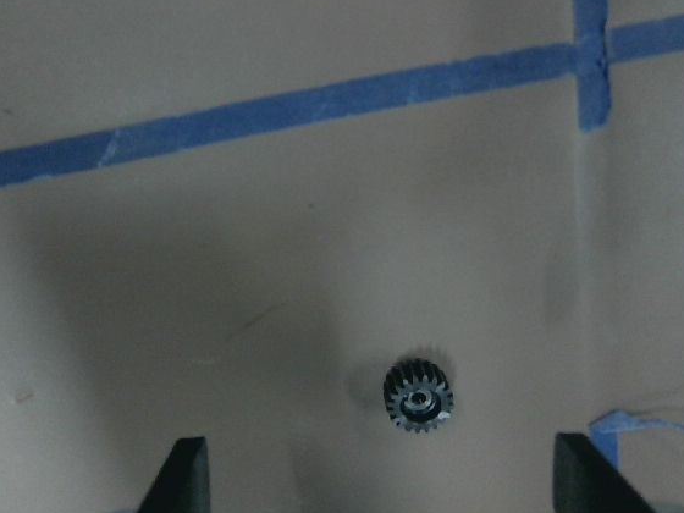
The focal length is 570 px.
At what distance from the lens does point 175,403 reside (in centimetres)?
19.0

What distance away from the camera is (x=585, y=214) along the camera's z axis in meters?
0.177

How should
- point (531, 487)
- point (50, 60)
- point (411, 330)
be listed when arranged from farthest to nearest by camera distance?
point (531, 487) > point (411, 330) > point (50, 60)

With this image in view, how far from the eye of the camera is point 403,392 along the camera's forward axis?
18.9 cm

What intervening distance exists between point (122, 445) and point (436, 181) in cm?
13.7

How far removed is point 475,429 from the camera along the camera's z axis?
7.90 inches

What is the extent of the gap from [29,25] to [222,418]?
13.2cm

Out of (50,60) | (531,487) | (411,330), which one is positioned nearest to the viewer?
(50,60)

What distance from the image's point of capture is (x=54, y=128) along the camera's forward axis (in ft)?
0.521

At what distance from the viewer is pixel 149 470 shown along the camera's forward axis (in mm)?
198

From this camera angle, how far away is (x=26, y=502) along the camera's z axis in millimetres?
199

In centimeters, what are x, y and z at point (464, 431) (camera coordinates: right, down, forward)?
(4.3, 6.1, 20.1)

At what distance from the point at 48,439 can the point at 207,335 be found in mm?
68

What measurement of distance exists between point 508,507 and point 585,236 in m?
0.106

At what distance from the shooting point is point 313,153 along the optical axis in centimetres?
16.6

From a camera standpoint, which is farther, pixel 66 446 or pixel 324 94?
pixel 66 446

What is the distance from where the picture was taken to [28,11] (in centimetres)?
14.9

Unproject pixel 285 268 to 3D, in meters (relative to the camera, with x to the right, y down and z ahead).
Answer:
(-0.018, 0.004, 0.177)

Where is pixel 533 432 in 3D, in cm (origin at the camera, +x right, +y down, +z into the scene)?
(6.8, 6.2, 20.3)

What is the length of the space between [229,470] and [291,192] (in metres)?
0.102

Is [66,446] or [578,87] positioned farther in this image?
[66,446]

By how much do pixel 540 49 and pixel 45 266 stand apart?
0.524 ft

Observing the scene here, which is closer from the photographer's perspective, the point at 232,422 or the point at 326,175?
the point at 326,175
